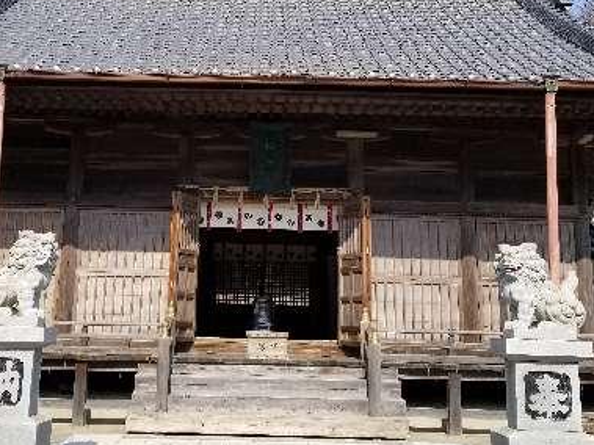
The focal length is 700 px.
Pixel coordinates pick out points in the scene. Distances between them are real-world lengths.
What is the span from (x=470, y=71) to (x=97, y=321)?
7260mm

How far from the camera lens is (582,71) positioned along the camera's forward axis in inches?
449

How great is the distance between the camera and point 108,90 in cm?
1006

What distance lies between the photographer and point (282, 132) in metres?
11.9

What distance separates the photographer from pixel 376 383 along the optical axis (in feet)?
32.7

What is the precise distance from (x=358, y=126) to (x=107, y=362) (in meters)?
5.56

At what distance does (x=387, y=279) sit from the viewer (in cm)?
1191

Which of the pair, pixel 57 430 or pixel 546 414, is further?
pixel 57 430

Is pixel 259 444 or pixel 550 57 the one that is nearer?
pixel 259 444

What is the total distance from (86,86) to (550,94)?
6.60 m

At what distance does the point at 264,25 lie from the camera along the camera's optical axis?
1418cm

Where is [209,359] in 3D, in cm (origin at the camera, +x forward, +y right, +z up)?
(1072, -133, -207)

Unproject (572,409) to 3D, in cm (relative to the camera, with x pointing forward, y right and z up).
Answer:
(642, 243, -165)

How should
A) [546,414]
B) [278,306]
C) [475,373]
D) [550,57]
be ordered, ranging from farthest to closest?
[278,306] → [550,57] → [475,373] → [546,414]

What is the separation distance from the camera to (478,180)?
12.2m

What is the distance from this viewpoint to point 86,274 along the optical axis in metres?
11.7

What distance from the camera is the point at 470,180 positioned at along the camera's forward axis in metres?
12.1

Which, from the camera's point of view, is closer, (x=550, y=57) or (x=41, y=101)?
(x=41, y=101)

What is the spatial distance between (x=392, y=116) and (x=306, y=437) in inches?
202

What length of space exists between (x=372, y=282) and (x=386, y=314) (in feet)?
1.98

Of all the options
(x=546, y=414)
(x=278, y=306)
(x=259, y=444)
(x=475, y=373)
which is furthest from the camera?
(x=278, y=306)

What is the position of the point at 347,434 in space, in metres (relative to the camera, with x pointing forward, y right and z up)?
(9.19, 0.63, -2.70)

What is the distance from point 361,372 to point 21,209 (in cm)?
624
